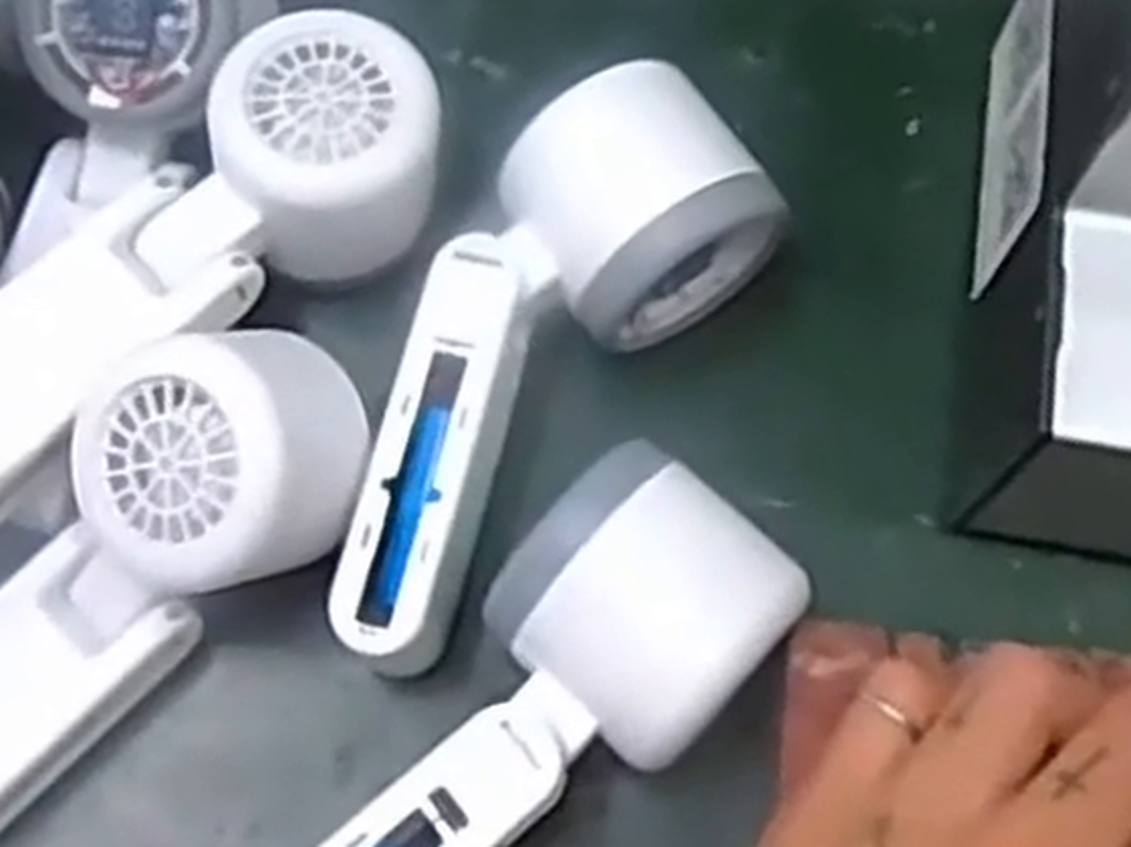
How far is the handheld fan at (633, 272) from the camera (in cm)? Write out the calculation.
Edges: (734, 132), (328, 623)
True size: about 16.1 cm
Size in pixels = sqrt((734 - 328)^2 + (623 - 132)^2) = 637 px
Focal length: about 1610 px
Distance from the camera = focal length * true size / size in pixels = 1610 * 16.1 / 637 = 40.7 cm
